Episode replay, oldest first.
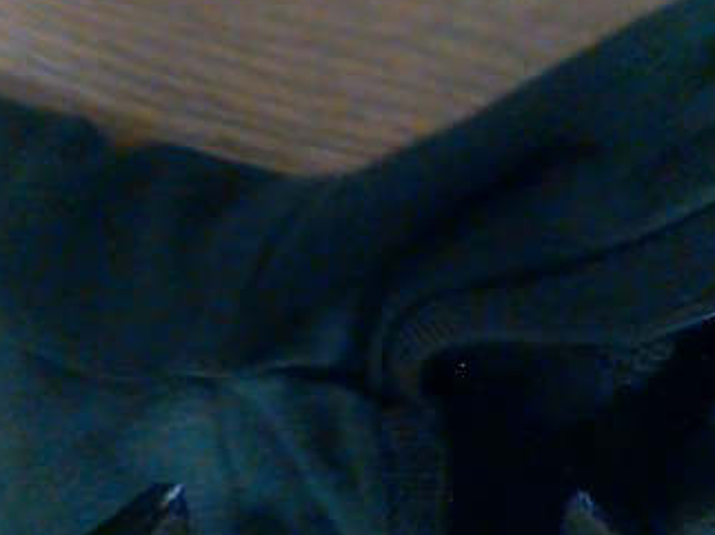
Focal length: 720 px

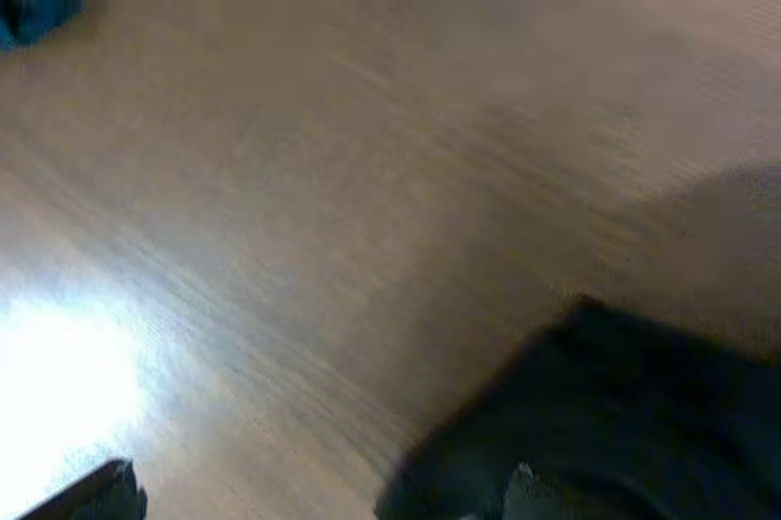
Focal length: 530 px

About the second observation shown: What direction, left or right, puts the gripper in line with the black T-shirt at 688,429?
right
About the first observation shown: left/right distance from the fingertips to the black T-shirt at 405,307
right by 0.005 m
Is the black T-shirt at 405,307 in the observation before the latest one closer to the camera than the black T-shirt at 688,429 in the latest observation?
yes
